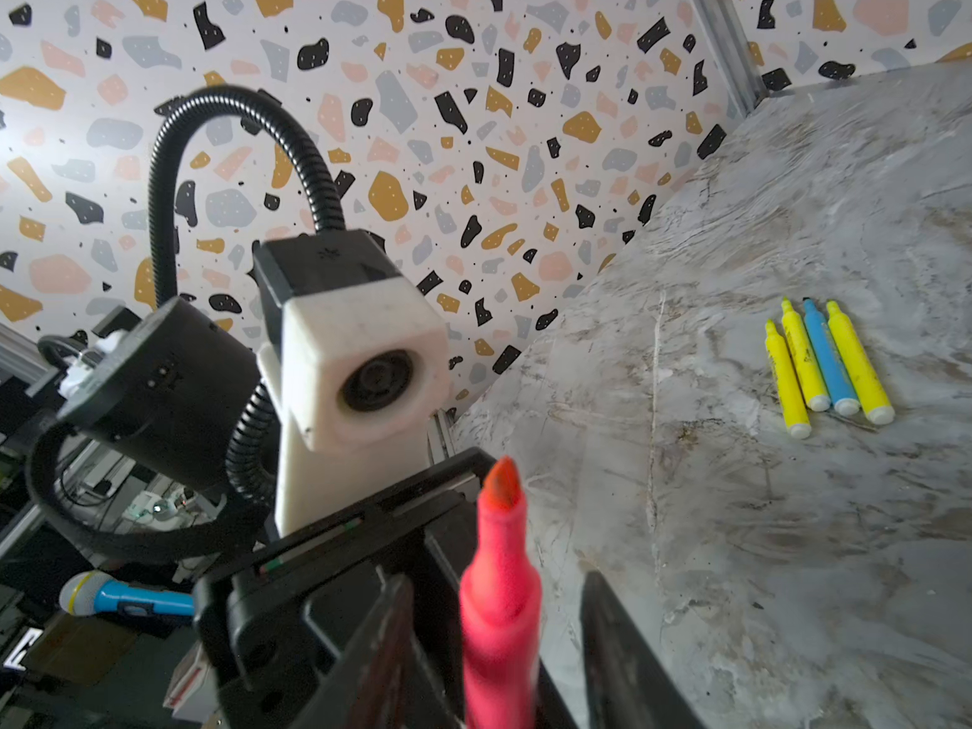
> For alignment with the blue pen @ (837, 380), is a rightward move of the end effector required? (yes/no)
Yes.
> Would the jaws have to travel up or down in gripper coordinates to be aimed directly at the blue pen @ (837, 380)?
Down.
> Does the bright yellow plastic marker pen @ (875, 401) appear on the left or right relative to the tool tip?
Right.
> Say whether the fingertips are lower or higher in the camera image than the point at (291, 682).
Higher.
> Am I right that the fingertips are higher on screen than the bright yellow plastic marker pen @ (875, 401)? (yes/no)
No.
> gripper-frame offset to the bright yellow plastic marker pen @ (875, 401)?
0.272 metres to the right, then 0.075 metres down, then 0.189 metres forward.
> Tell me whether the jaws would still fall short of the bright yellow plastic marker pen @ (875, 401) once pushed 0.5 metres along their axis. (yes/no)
No.
